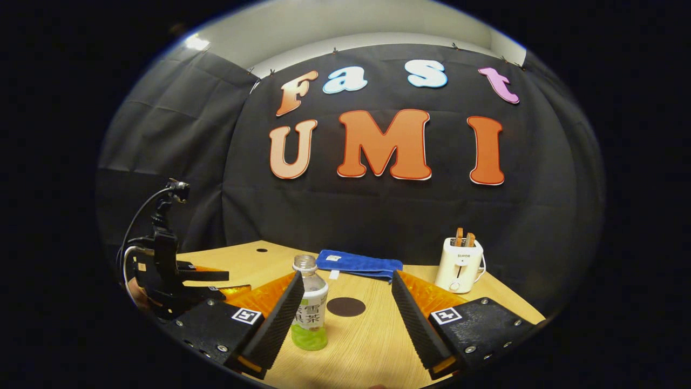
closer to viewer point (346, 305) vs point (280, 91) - Point (346, 305).
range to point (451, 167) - 0.513 metres.
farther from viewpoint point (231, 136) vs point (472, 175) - Point (231, 136).
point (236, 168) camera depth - 0.883 metres.
